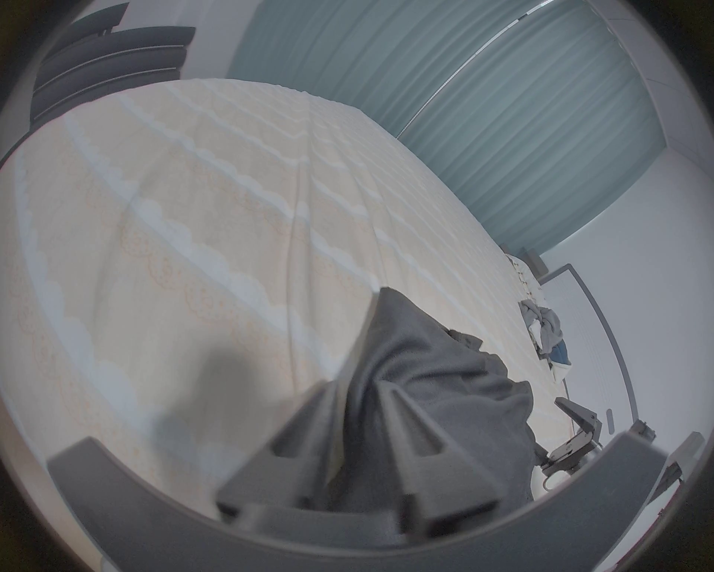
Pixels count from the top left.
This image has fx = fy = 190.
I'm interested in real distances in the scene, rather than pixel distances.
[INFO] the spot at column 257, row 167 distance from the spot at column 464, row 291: 13 inches
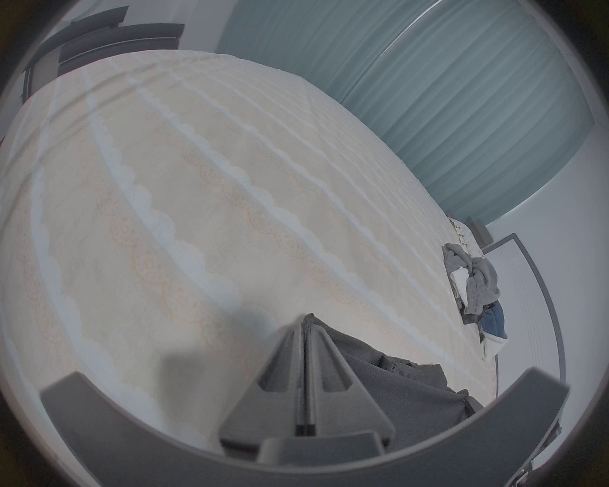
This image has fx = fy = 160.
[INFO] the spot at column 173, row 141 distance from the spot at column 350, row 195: 8 inches
